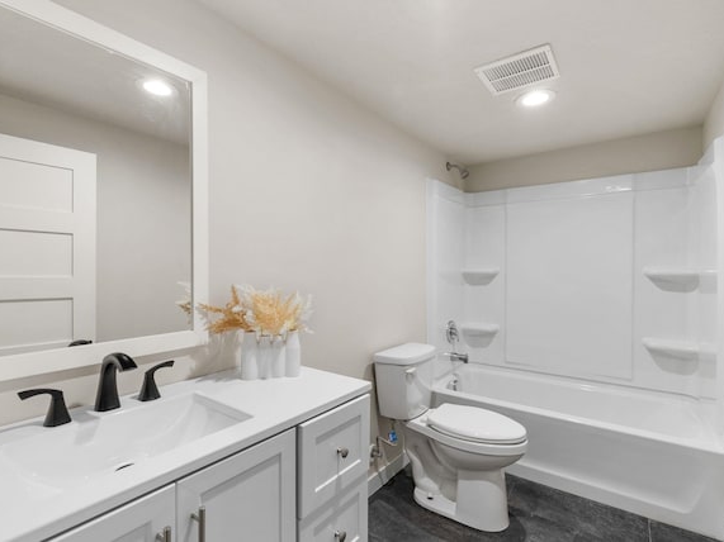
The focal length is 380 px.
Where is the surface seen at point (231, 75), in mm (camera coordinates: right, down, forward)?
(-531, -796, 1525)

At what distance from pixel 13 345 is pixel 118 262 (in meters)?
0.34

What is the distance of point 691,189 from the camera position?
103 inches

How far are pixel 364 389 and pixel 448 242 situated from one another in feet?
6.87

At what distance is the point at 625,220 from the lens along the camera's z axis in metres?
2.87

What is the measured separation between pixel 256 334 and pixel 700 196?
2.83m

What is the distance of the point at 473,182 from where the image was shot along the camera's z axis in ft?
11.8

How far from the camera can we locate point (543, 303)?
3.18 metres

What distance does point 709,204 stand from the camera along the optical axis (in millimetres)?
2234

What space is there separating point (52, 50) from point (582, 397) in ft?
11.7

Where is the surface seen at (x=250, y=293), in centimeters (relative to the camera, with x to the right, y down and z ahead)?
(-41, 8, 139)

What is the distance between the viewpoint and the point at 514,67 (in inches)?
73.6

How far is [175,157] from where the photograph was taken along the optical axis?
1354 millimetres

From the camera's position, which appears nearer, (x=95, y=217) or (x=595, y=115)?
(x=95, y=217)

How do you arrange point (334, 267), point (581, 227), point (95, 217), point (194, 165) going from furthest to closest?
point (581, 227), point (334, 267), point (194, 165), point (95, 217)

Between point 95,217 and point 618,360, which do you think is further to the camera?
point 618,360

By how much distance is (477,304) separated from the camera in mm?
3505

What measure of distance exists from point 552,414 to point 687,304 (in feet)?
4.24

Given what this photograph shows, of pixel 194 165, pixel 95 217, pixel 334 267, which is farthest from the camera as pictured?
pixel 334 267

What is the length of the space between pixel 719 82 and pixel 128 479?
3.02 m

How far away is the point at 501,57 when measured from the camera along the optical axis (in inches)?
69.9

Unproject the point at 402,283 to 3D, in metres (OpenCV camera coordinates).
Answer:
(0.28, 0.08, 2.61)

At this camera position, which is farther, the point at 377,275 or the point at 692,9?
the point at 377,275
